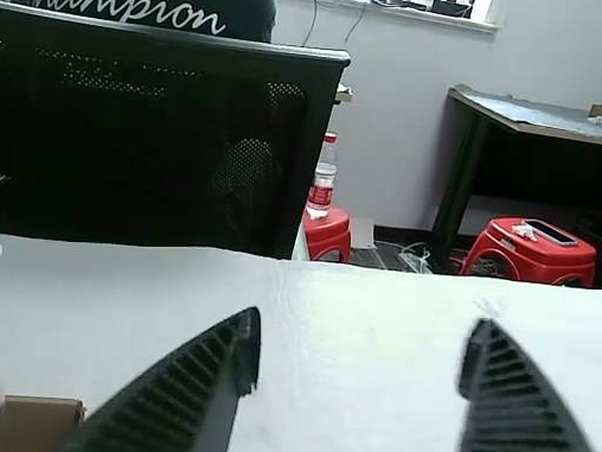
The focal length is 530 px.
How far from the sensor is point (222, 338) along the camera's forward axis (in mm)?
114

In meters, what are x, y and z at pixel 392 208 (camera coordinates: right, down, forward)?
(0.392, -0.076, 2.282)

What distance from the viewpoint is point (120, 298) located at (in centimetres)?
40.1

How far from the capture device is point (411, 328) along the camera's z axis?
1.414 ft

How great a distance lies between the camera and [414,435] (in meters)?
0.320

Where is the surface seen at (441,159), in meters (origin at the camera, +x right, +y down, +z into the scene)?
(0.584, -0.275, 2.239)

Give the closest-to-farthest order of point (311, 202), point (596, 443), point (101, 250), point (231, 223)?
point (596, 443) < point (101, 250) < point (231, 223) < point (311, 202)

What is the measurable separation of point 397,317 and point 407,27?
182.4 cm

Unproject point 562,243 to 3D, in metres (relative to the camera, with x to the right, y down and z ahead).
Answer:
(0.755, 0.052, 1.558)

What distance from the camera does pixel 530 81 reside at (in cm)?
219.8

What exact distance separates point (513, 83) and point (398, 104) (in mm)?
483

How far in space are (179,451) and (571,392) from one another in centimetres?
38.5

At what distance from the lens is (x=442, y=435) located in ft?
1.067

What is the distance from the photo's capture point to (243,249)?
0.625 metres

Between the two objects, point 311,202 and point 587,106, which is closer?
point 311,202

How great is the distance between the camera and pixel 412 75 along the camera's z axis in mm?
2103

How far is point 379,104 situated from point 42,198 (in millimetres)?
1736

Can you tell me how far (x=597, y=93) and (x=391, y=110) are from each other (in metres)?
0.889

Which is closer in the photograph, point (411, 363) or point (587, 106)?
point (411, 363)

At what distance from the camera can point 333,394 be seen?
1.123ft

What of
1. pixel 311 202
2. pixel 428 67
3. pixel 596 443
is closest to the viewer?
pixel 596 443

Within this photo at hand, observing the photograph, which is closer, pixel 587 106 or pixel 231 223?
pixel 231 223

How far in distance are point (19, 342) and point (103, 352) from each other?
0.052 meters
